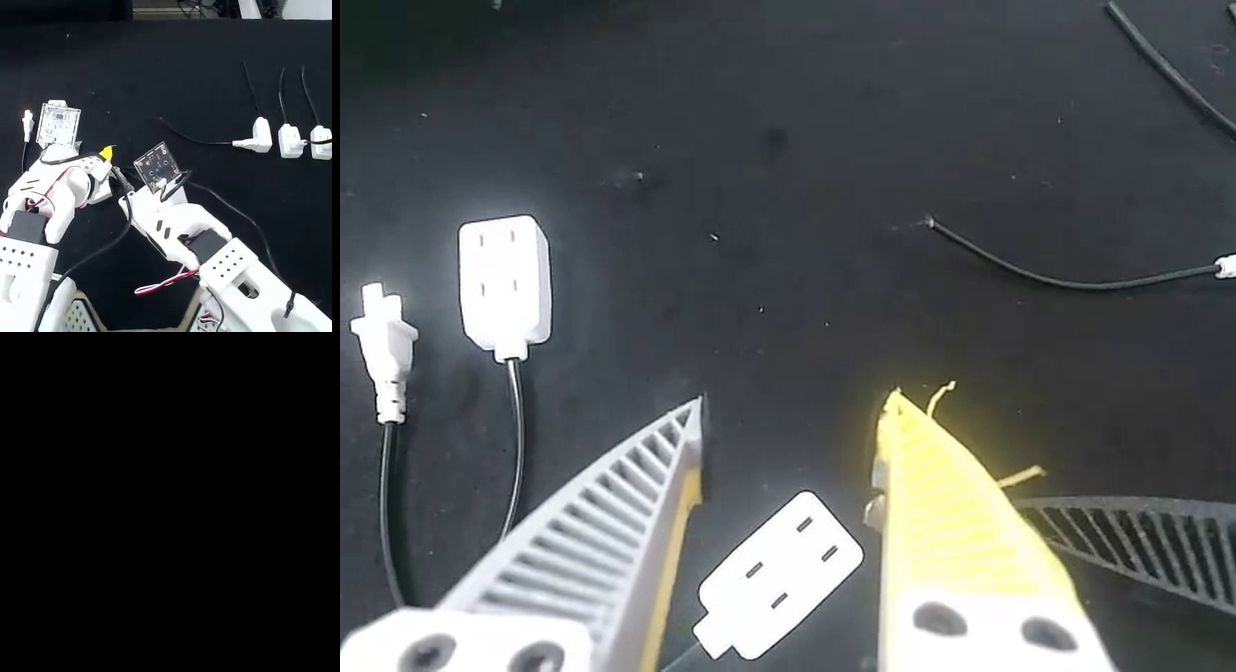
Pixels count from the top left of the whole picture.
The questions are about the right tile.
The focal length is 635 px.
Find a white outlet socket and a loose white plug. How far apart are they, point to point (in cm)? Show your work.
White outlet socket: pixel (781, 574), depth ≈ 21.9 cm
Loose white plug: pixel (382, 343), depth ≈ 24.5 cm
Offset across the image ≈ 17.2 cm
Depth offset = 24.5 - 21.9 = 2.6 cm
Distance = sqrt(offset across the image^2 + depth offset^2) = sqrt(17.2^2 + 2.6^2) = 17.4 cm
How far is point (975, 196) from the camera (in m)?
0.30
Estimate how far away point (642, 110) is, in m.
0.33
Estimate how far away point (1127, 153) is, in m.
0.31
